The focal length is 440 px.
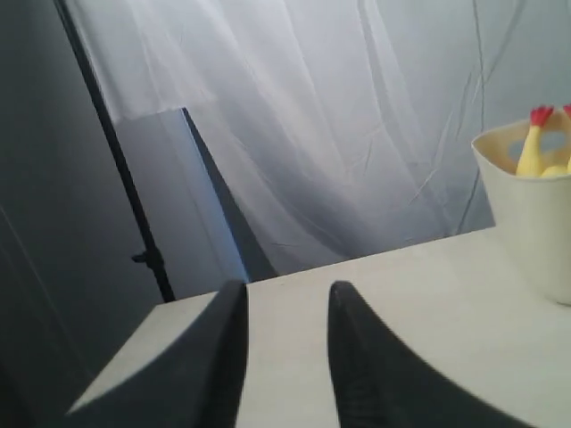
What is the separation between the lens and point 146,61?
89.6 centimetres

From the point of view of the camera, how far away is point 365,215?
34.46 inches

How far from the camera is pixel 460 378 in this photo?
0.407 meters

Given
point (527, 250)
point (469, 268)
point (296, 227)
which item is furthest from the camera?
point (296, 227)

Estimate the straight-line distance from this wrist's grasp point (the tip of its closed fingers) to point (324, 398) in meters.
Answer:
0.365

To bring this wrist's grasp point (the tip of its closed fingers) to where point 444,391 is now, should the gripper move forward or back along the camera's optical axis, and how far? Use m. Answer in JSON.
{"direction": "back", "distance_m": 0.051}

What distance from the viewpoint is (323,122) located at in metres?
0.817

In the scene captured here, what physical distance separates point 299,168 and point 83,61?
449 millimetres

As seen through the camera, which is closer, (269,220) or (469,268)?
(469,268)

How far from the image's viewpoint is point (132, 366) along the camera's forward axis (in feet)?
2.050

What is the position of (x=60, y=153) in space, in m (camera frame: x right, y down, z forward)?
(-0.590, -0.104, 1.167)

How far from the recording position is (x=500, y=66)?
708 millimetres

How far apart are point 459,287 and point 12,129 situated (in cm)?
115.3

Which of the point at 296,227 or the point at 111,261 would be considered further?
the point at 111,261

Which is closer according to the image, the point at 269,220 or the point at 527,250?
the point at 527,250

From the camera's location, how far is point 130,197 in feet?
2.815

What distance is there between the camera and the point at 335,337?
10.5 centimetres

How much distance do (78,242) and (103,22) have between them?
2.194ft

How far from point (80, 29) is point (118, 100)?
141mm

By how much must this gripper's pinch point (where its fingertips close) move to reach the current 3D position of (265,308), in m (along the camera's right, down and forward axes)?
(-0.030, 0.141, 0.542)

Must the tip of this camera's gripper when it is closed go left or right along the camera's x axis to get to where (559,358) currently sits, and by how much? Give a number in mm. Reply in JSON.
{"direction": "right", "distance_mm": 242}

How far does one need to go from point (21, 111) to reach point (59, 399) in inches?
37.85

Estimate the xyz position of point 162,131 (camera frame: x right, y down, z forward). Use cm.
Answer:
(-30.1, -15.3, 108.9)

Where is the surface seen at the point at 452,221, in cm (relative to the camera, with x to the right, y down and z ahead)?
(31.8, 5.3, 83.4)

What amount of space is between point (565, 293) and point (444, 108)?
39.1 cm

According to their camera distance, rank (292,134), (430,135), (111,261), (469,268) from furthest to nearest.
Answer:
(111,261), (292,134), (430,135), (469,268)

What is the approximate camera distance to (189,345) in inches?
3.26
